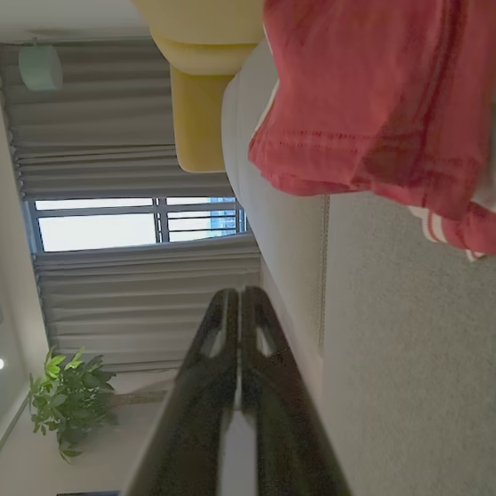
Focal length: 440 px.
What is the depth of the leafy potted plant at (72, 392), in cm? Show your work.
Real size ≈ 76.1 cm
Endpoints: (72, 356), (72, 457)
Size in pixels = 457 − 356 = 101 px
Depth = focal length × real size ÷ size in pixels = 440 × 76.1 ÷ 101 = 331.5 cm
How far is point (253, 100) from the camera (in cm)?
104.7
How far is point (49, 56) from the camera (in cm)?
290.8
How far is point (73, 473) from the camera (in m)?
3.145
